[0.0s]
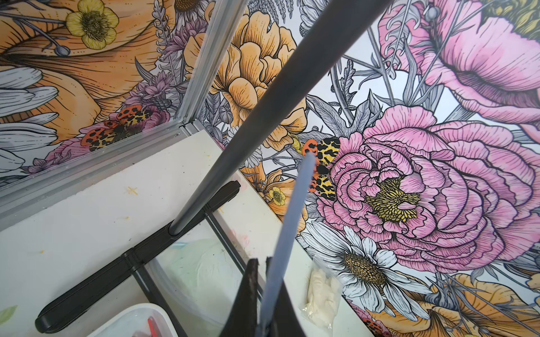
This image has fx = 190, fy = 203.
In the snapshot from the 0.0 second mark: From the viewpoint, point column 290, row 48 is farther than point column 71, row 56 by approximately 108 mm.
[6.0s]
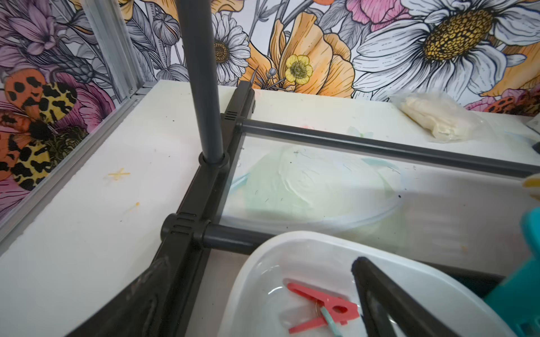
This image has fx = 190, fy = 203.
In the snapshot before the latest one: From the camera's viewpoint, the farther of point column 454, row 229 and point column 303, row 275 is point column 303, row 275.
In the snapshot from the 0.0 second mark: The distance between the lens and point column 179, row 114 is 557 mm.
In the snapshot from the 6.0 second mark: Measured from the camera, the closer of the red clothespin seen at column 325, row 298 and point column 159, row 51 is the red clothespin seen at column 325, row 298.
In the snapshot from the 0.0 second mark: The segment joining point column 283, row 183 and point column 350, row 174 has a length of 180 mm.
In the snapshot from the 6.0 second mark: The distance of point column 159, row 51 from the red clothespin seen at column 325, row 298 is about 459 mm.
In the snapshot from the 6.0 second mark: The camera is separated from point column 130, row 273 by 164 mm.
